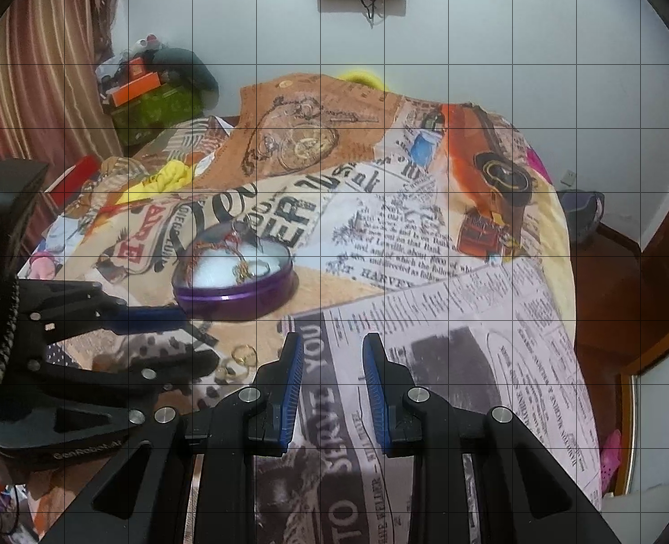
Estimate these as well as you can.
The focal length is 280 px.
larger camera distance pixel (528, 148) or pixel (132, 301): Pixel (528, 148).
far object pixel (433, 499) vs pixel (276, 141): Pixel (276, 141).
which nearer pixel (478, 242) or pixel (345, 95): Pixel (478, 242).
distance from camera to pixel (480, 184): 19.4 inches.
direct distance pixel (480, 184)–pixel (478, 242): 11.9 inches.
